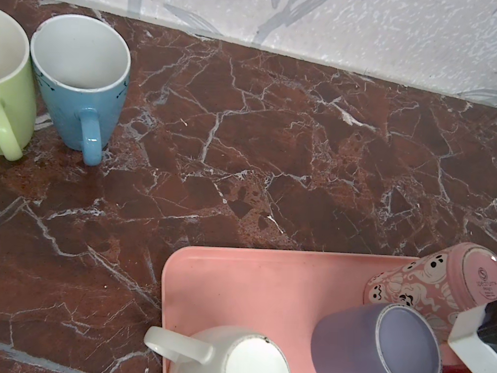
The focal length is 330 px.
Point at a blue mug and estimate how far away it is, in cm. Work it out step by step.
Position in the image: (79, 49)
Endpoints: (71, 14), (102, 149)
Apparent size = √((102 − 71)² + (149 − 14)²) = 139 px
True size ≈ 12.2 cm
Distance = focal length × true size ÷ apparent size = 330 × 12.2 ÷ 139 = 29.0 cm
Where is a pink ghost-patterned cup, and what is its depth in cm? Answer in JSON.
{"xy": [461, 278], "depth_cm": 30.3}
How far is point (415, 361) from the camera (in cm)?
29.8
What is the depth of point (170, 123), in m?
0.418
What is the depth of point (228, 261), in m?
0.368
